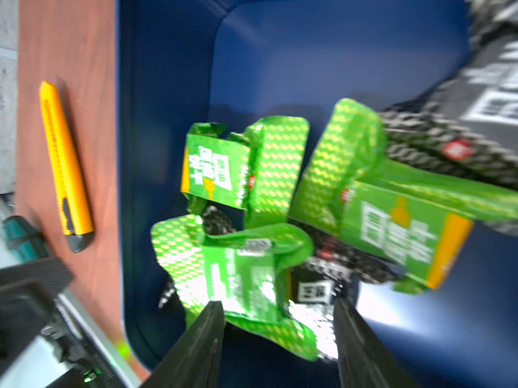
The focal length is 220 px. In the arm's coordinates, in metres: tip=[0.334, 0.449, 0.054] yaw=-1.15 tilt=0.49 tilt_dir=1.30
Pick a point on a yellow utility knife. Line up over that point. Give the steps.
Yellow utility knife: at (75, 214)
Going straight down, the gripper lands at: (292, 300)
Offset right in the picture ≈ -0.236 m
Offset up in the picture ≈ 0.008 m
Picture right, in the arm's axes = (cos(yaw), sin(yaw)) = (cos(-1.15), sin(-1.15)) = (0.408, -0.913)
Picture up, in the arm's axes = (-sin(yaw), cos(yaw)) = (0.913, 0.408)
Move = offset right × picture right + offset up × picture up = -0.236 × (0.408, -0.913) + 0.008 × (0.913, 0.408) = (-0.089, 0.219) m
Target = tip + move = (0.334, 0.449) + (-0.089, 0.219) = (0.245, 0.668) m
Distance to move = √((-0.089)² + 0.219²) = 0.236 m
Lined up already (within 0.02 m)? 0.236 ≥ 0.02, so no
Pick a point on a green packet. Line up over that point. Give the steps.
Green packet: at (401, 212)
Going straight down, the gripper lands at: (292, 300)
Offset right in the picture ≈ 0.043 m
Offset up in the picture ≈ 0.045 m
Picture right, in the arm's axes = (cos(yaw), sin(yaw)) = (cos(-1.15), sin(-1.15)) = (0.408, -0.913)
Picture up, in the arm's axes = (-sin(yaw), cos(yaw)) = (0.913, 0.408)
Move = offset right × picture right + offset up × picture up = 0.043 × (0.408, -0.913) + 0.045 × (0.913, 0.408) = (0.059, -0.021) m
Target = tip + move = (0.334, 0.449) + (0.059, -0.021) = (0.393, 0.428) m
Distance to move = √(0.059² + (-0.021)²) = 0.063 m
Lined up already (within 0.02 m)? 0.063 ≥ 0.02, so no
